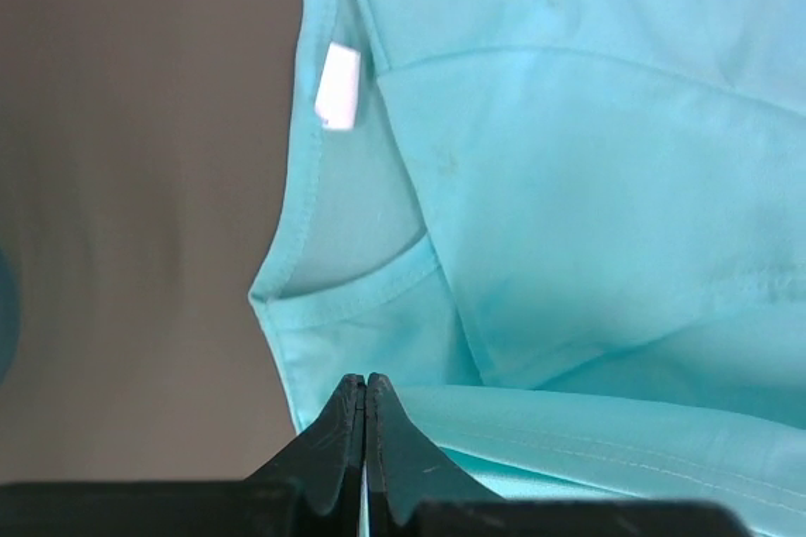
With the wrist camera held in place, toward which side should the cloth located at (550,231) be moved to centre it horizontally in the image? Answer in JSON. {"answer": "left"}
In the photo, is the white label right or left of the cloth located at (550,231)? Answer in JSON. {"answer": "left"}
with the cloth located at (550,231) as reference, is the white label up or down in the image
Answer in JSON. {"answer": "up"}
